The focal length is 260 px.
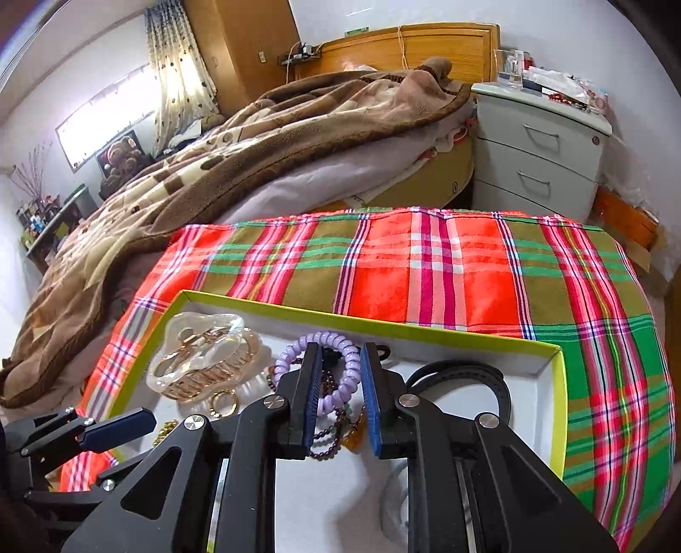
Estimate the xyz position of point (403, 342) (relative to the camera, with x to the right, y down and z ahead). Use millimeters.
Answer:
(36, 31, 140)

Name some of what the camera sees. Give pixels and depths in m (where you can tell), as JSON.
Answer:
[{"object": "purple coil tie", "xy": [336, 362]}, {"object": "beads", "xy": [330, 443], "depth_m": 0.127}, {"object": "black band", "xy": [477, 374]}]

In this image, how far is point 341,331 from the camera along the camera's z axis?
153 millimetres

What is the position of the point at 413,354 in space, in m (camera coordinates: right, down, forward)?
(0.043, 0.039, 0.142)

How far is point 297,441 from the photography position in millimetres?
65

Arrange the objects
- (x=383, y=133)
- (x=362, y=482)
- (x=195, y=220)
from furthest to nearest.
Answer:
1. (x=383, y=133)
2. (x=195, y=220)
3. (x=362, y=482)

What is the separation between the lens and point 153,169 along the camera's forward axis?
104.2 cm

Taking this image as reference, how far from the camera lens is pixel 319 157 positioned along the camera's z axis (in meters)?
0.446

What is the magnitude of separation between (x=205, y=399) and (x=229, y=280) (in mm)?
119

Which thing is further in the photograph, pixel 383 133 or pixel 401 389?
pixel 383 133

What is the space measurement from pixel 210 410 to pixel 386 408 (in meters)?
0.137

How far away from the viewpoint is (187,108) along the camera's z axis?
5.444 feet

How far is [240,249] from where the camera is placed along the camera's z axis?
0.261 meters

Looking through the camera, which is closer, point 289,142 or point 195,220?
point 195,220

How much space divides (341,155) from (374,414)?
1.564 feet

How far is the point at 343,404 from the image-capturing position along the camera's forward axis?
0.409 ft

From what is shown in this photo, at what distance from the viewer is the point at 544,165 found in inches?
18.72

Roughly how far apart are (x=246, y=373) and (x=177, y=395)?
2.17 inches
